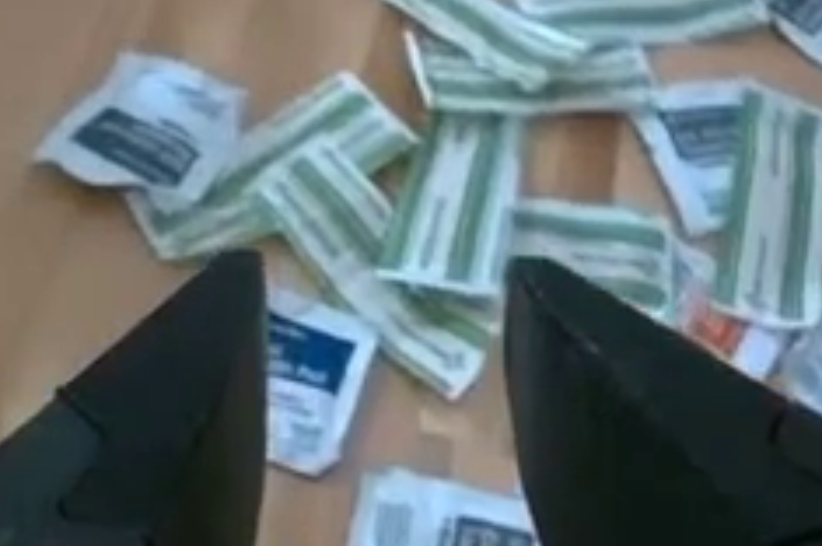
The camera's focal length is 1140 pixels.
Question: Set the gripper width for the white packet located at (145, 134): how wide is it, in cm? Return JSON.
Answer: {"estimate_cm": 5.0}

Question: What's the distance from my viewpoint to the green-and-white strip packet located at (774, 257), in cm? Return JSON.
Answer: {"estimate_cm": 34.5}

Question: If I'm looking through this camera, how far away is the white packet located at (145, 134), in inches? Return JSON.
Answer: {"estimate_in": 13.6}

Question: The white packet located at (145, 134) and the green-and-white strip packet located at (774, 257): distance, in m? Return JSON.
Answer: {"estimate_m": 0.196}

